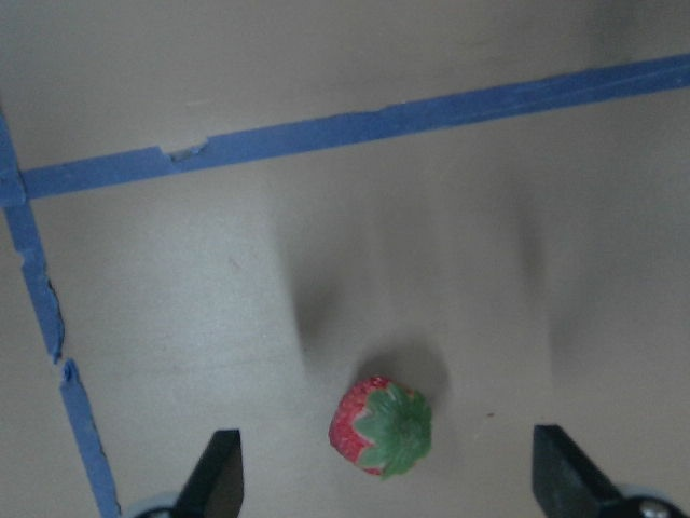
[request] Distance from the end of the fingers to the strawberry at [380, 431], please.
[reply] About 0.6 centimetres.
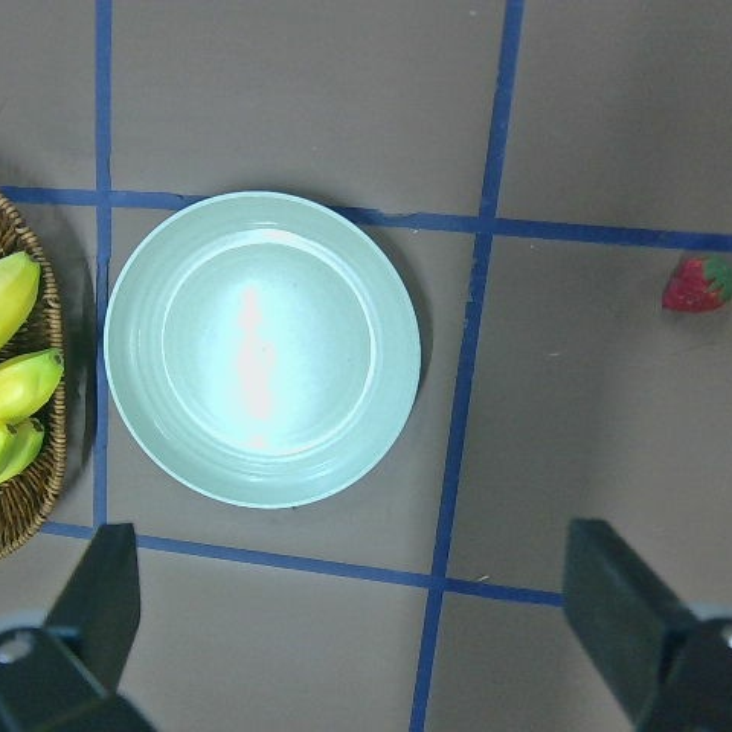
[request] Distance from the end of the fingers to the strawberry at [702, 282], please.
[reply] About 31.6 centimetres.
